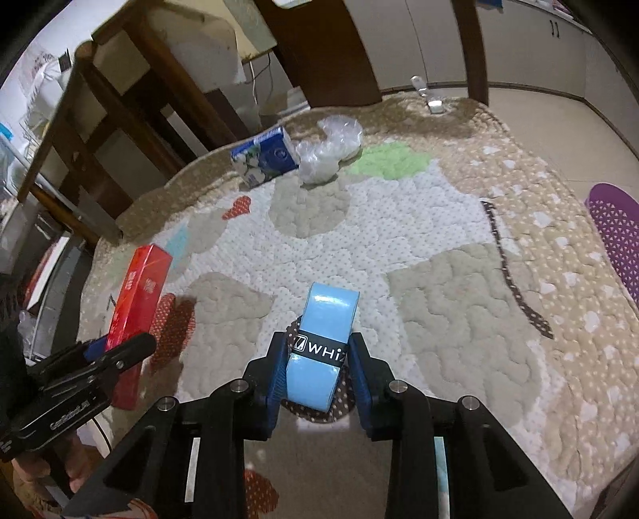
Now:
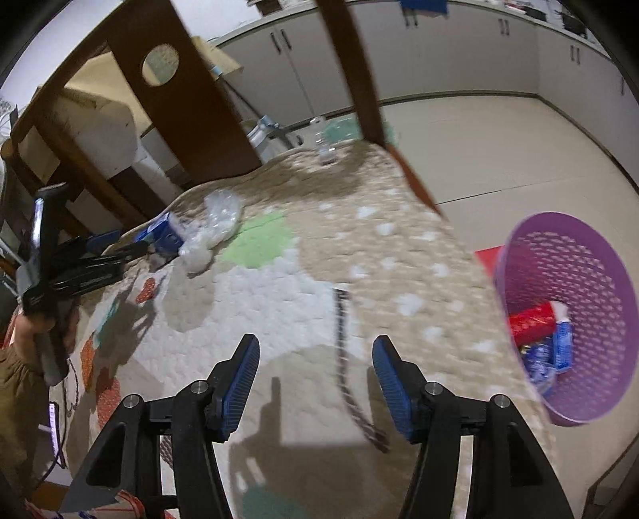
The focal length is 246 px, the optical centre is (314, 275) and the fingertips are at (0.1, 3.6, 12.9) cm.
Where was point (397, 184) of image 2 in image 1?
[507, 136]
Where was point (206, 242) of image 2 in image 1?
[334, 154]
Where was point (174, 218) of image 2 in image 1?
[286, 134]
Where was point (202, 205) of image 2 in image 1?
[313, 129]
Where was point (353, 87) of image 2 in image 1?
[467, 54]
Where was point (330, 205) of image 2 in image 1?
[454, 142]
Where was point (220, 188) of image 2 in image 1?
[337, 114]
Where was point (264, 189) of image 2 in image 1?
[381, 123]
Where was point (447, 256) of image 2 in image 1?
[558, 190]
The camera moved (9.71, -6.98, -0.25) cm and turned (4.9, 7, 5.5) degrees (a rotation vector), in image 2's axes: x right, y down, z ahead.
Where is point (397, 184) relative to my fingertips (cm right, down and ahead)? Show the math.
Match in image 1: (507, 136)
Lens distortion: too large to triangulate
Depth by eye ~ 21.4 cm
Right of the camera ~ 7.9 cm
Down from the camera ~ -8.7 cm
Offset = (right, down, depth) - fingertips = (7.9, -8.7, 21.4) - (0.1, 3.6, 12.9) = (7.8, -12.3, 8.5) cm
Between the fingers? no
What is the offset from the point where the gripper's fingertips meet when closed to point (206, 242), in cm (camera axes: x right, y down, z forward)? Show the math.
Match in image 1: (334, 154)
Lens distortion: too large to triangulate
Depth by eye ~ 24.5 cm
Right of the camera ~ -11.7 cm
Down from the camera ~ -3.5 cm
Offset = (right, down, depth) - fingertips = (-11.7, -3.5, 24.5) - (0.1, 3.6, 12.9) = (-11.8, -7.1, 11.6) cm
Between the fingers? no
